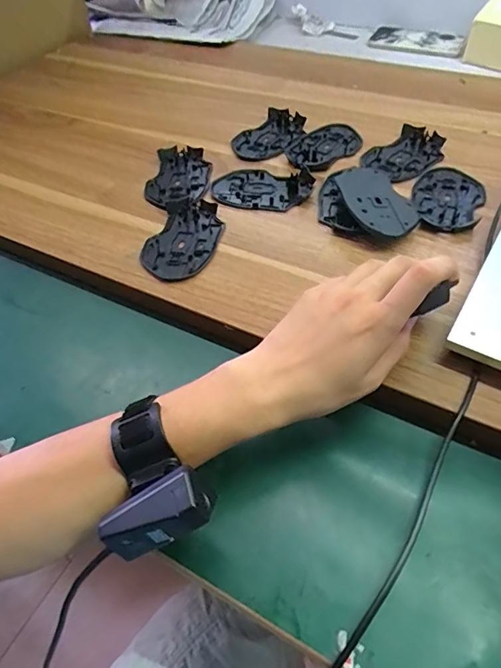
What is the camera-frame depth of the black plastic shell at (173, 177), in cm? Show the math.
Edges: (145, 184), (208, 183)
True size across the view ≈ 7.7 cm
Apparent size = √((208 − 145)² + (184 − 183)²) = 63 px
Focal length ≈ 460 px
Depth = focal length × true size / apparent size = 460 × 7.7 / 63 = 56.2 cm
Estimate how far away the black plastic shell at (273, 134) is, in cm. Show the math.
Edges: (241, 160), (297, 112)
True size across the view ≈ 9.7 cm
Apparent size = √((297 − 241)² + (160 − 112)²) = 74 px
Depth = focal length × true size / apparent size = 460 × 9.7 / 74 = 60.3 cm
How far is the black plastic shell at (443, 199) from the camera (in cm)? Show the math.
Edges: (410, 199), (486, 199)
True size across the view ≈ 8.3 cm
Apparent size = 486 − 410 = 76 px
Depth = focal length × true size / apparent size = 460 × 8.3 / 76 = 50.2 cm
